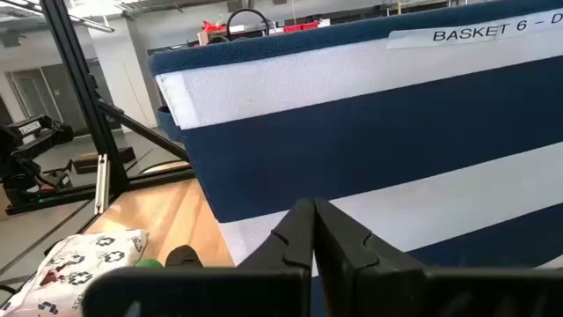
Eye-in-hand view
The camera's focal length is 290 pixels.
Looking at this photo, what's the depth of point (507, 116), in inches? 7.0 in
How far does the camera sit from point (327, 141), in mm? 164 mm
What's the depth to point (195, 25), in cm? 398.5 cm
